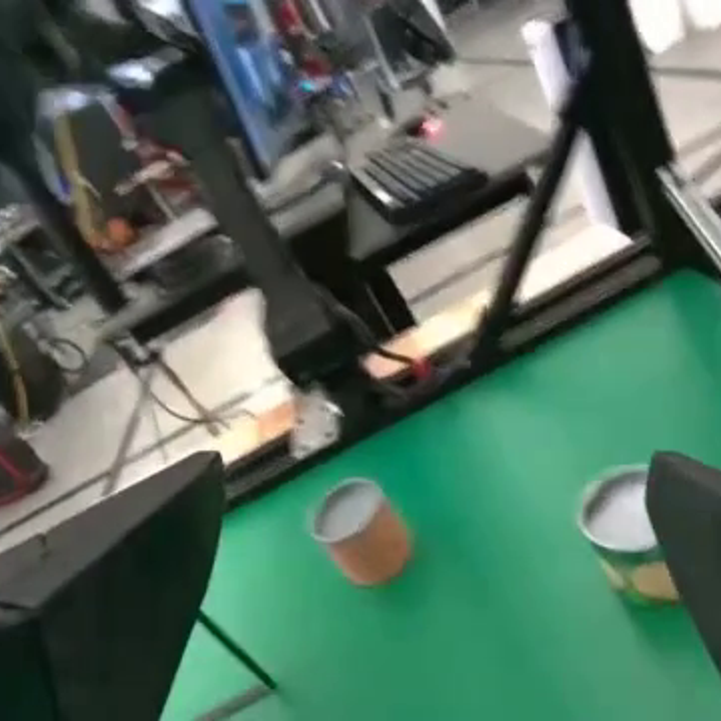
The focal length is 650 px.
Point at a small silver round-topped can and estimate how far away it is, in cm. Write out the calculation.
Location: (611, 519)
Edge pixels: (606, 472), (639, 602)
Apparent size = √((639 − 606)² + (602 − 472)²) = 134 px
Real size ≈ 7.8 cm
Depth = focal length × real size / apparent size = 650 × 7.8 / 134 = 37.8 cm
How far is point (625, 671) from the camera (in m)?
0.37
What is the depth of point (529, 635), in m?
0.41
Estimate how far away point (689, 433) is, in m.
0.48
